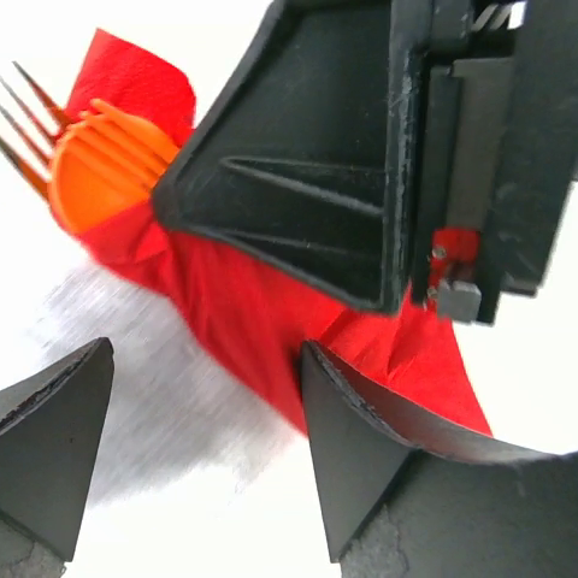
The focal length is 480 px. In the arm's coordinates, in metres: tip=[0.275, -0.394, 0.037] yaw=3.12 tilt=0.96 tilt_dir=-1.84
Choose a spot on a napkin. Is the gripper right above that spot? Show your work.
Napkin: at (237, 301)
Spot straight below the gripper: (194, 345)
Offset right in the image ≈ 0.012 m
Offset up in the image ≈ 0.015 m
Image right, in the arm's axes = (cos(yaw), sin(yaw)) = (cos(3.12), sin(3.12)) = (-1.000, 0.022)
Image up, in the arm's axes = (-sin(yaw), cos(yaw)) = (-0.022, -1.000)
Move = offset right * image right + offset up * image up = 0.012 * (-1.000, 0.022) + 0.015 * (-0.022, -1.000) = (-0.012, -0.015) m
Goal = tip + move = (0.275, -0.394) + (-0.012, -0.015) = (0.263, -0.409) m
Length of the move = sqrt((-0.012)^2 + (-0.015)^2) = 0.019 m
Lined up (within 0.02 m)? 0.019 < 0.02, so yes
